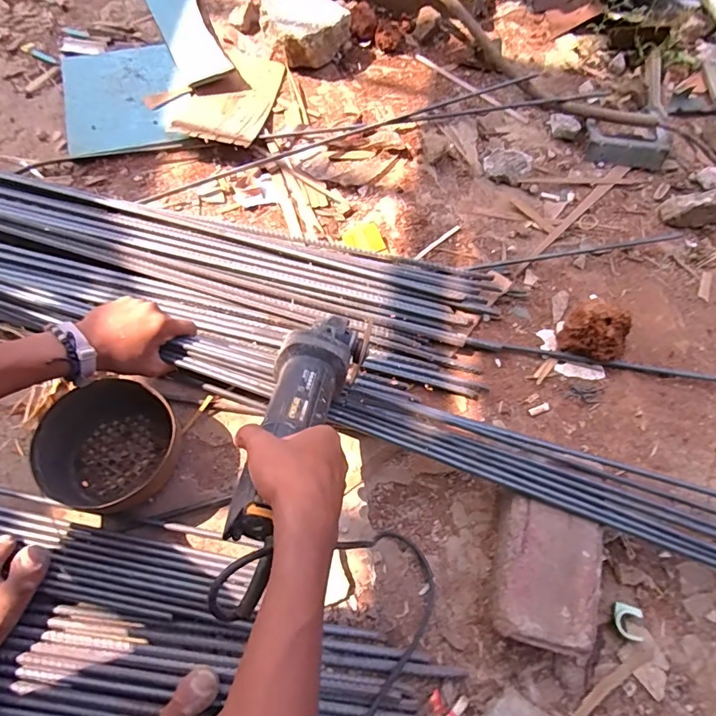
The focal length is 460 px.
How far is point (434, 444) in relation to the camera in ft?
1.68

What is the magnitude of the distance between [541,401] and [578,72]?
63.4cm

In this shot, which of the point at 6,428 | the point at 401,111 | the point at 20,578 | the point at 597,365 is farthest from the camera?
the point at 401,111

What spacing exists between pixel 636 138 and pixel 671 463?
516mm

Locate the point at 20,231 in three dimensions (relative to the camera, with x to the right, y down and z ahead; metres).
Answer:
(-0.456, -0.171, 0.622)

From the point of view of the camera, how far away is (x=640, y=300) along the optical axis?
0.65 meters

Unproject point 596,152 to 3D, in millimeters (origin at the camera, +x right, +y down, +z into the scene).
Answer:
(386, -333, 734)

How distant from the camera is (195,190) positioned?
70.3 centimetres

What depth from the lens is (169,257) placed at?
24.65 inches

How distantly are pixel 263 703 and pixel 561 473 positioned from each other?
38.0 cm

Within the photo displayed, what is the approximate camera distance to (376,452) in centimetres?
56.3

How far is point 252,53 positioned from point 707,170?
789mm

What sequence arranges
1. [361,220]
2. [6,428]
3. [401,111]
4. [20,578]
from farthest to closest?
[401,111] > [361,220] > [6,428] > [20,578]

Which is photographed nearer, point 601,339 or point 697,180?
point 601,339

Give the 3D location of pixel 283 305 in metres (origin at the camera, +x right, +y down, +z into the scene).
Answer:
(-0.101, -0.071, 0.616)

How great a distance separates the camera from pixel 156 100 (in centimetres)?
75.6

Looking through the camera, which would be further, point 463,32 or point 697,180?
point 463,32

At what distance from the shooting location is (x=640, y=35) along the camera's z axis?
30.60 inches

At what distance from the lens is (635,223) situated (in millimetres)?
702

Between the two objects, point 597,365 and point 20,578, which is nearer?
point 20,578

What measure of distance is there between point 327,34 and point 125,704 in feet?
3.09

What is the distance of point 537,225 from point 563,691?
23.47 inches

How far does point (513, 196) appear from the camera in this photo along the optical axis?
716 mm
